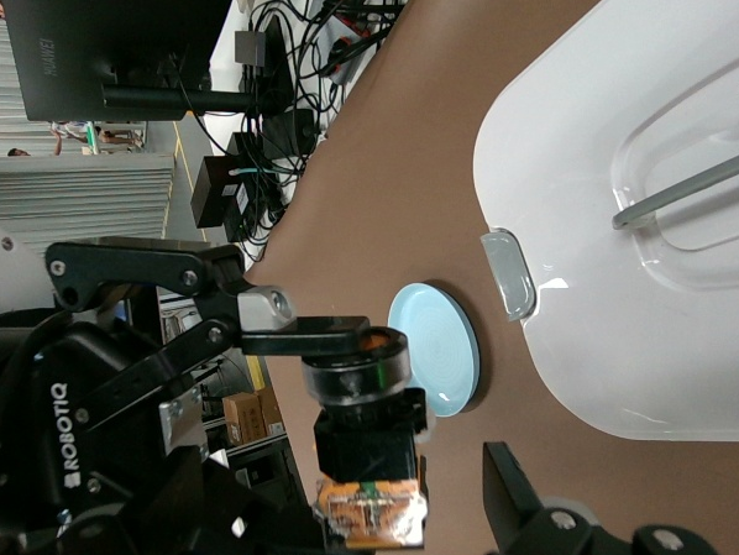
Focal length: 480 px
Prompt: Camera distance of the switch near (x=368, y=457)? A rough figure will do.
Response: That's 18 cm.

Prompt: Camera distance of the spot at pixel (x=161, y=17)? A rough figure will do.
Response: That's 83 cm.

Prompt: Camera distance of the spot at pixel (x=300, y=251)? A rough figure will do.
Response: That's 101 cm.

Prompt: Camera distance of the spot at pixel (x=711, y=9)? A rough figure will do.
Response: That's 22 cm.

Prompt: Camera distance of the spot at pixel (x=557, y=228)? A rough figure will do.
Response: That's 30 cm.

